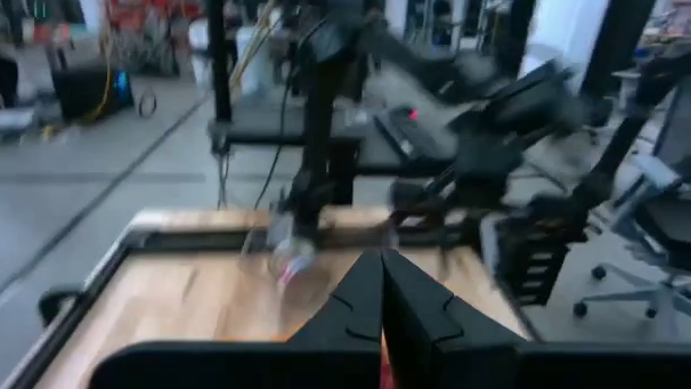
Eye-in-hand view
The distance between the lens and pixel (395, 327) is 8 cm.
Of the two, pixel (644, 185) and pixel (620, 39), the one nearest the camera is pixel (644, 185).
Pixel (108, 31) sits 482 cm from the camera.
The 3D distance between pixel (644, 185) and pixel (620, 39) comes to 320 cm.
